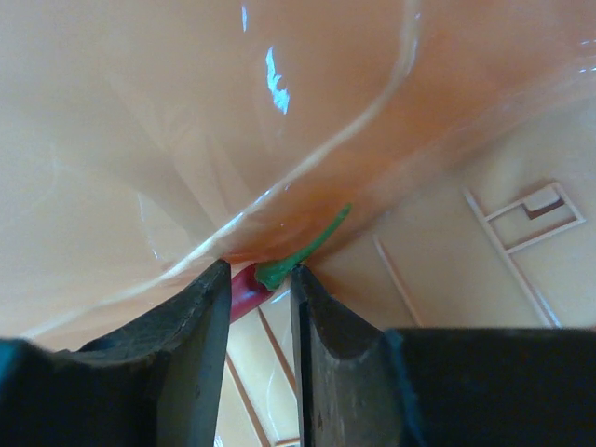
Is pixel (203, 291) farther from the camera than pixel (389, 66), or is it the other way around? pixel (389, 66)
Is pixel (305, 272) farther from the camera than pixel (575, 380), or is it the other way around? pixel (305, 272)
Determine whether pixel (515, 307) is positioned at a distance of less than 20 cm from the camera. Yes.
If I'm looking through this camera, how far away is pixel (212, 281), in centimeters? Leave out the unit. 11.6
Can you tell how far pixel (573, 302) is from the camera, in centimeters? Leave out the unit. 10.6
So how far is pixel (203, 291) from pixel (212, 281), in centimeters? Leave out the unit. 0.9
